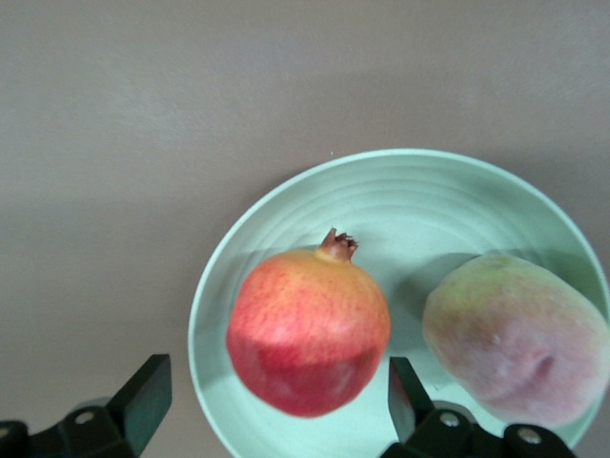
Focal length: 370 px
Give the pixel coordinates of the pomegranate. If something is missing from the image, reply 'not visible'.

(307, 329)

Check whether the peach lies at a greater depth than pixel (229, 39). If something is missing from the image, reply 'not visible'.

No

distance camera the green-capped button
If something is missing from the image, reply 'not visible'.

not visible

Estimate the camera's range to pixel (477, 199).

Approx. 19.2 cm

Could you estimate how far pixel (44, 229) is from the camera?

Approx. 22.1 cm

